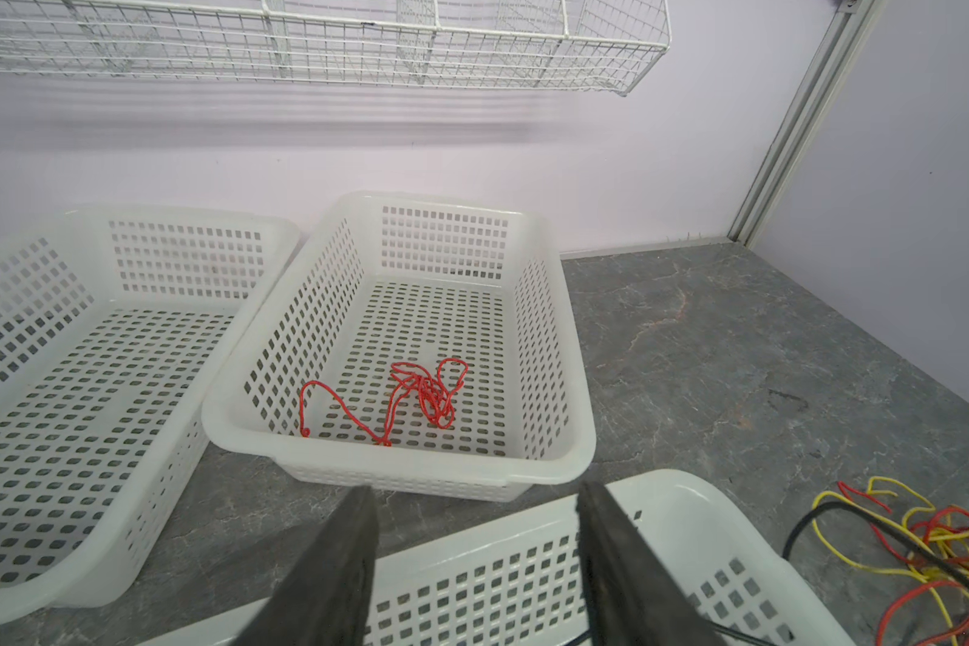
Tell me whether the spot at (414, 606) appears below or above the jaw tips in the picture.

Below

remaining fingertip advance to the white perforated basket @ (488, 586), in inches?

2.7 inches

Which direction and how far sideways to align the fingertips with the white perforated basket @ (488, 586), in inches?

Right: 0.5 inches

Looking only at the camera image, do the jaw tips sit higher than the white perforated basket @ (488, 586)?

Yes

